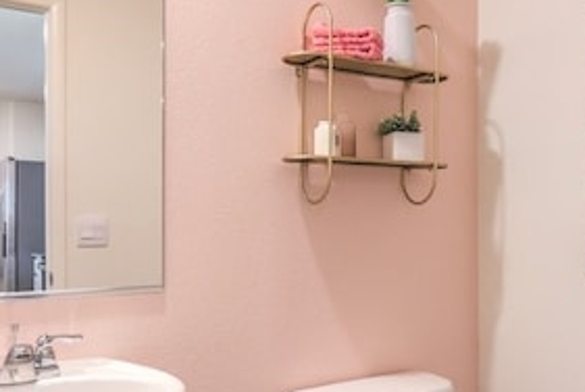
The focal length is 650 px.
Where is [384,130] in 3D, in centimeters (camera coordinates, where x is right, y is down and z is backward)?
(26, -18, -178)

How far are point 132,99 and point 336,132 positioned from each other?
50cm

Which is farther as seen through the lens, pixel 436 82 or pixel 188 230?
pixel 436 82

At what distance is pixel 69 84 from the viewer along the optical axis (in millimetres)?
1504

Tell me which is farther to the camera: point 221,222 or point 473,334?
point 473,334

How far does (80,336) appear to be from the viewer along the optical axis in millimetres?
1379

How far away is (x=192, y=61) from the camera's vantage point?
5.15ft

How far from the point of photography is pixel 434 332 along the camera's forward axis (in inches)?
75.5

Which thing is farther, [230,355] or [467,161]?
[467,161]

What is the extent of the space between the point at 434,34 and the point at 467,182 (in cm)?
47

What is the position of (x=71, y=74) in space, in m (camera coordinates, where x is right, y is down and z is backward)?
(-0.48, -0.27, -1.51)

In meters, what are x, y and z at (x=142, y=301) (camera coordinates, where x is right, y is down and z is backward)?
(-0.33, 0.24, -1.50)

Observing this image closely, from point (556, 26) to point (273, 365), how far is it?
120 cm

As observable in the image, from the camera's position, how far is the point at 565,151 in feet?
5.63

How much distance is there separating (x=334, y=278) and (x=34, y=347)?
2.44 ft

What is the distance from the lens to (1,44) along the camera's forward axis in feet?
4.76

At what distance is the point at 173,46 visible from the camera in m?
1.55

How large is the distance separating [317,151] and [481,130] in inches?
24.4

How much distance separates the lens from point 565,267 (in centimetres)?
171

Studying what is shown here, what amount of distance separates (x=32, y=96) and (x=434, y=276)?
3.84 ft

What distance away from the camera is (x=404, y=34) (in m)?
1.73
